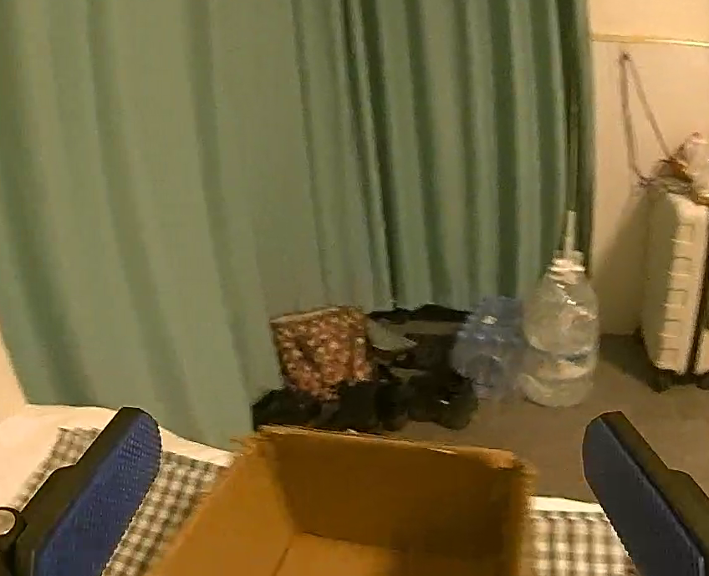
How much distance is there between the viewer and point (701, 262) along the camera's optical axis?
4.289 ft

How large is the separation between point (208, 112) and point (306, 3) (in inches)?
27.29

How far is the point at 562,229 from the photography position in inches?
73.86

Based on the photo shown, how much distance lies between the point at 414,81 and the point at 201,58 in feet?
3.266

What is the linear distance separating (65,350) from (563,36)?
6.014 feet

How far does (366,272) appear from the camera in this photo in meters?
2.144

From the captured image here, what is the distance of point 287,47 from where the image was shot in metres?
1.509

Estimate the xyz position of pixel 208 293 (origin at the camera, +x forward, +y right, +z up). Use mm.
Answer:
(1194, -348, -16)

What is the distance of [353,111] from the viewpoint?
1.947m

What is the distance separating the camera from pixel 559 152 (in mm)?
1776

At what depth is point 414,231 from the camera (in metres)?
2.116

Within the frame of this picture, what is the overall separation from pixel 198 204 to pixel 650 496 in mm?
1175

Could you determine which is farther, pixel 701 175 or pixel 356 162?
pixel 356 162

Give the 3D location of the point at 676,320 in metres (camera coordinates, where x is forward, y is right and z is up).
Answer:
(1.406, 1.024, -0.114)

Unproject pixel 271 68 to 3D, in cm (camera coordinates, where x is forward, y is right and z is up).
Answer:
(144.2, -25.6, 65.9)

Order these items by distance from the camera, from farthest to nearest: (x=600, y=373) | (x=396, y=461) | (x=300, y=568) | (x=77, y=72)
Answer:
(x=600, y=373)
(x=77, y=72)
(x=300, y=568)
(x=396, y=461)

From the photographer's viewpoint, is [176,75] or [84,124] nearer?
[84,124]

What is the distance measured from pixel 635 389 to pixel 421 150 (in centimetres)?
122.2

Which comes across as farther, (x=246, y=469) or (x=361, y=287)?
(x=361, y=287)

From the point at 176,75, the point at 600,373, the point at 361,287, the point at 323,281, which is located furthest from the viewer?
the point at 361,287

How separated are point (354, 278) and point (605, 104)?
1.203 meters

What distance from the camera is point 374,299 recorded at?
2.213m

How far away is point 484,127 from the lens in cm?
186.0
